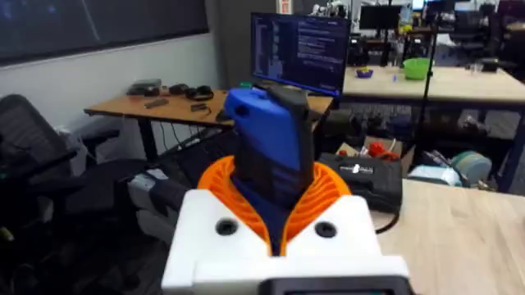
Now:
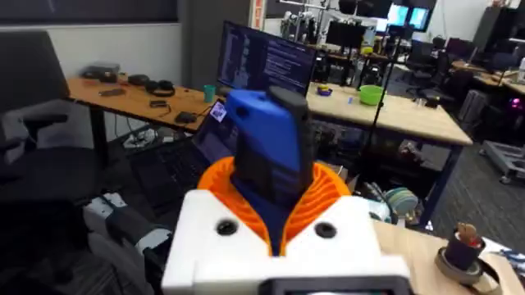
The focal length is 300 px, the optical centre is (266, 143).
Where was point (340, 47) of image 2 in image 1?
[375, 31]
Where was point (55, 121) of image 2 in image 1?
[108, 137]
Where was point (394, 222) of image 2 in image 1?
[467, 186]
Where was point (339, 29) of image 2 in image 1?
[372, 12]
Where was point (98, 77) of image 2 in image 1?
[142, 92]
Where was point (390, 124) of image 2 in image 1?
[444, 95]
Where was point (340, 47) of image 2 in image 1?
[375, 32]
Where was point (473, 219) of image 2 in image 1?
out of view
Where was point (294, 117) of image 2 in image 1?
on the gripper
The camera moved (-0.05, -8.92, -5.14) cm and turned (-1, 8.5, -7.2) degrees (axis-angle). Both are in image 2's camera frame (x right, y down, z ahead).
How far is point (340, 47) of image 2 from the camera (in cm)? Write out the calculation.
Same point in image 1: (375, 31)
Lens distortion: small
Without the rotation = (375, 31) rotated by (1, -8.5, 7.2) degrees = (340, 41)
Disparity in y = 41 - 47 = -6 px, too small to triangulate
Estimated depth: about 610.9 cm
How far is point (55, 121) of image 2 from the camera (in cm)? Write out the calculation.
Same point in image 1: (108, 137)
Lens distortion: small
Without the rotation = (108, 137) rotated by (1, -8.5, 7.2) degrees = (48, 106)
Disparity in y = 106 - 121 = -15 px
Pixels from centre = 106 - 143 = -37 px
Depth = (focal length * move down - pixels from centre * move ahead) / disparity = (300 * (-8.92) - (-37) * (-5.14)) / (-15) = (-2676 - 190.18) / (-15) = -2866.18 / (-15) = 191.1 cm
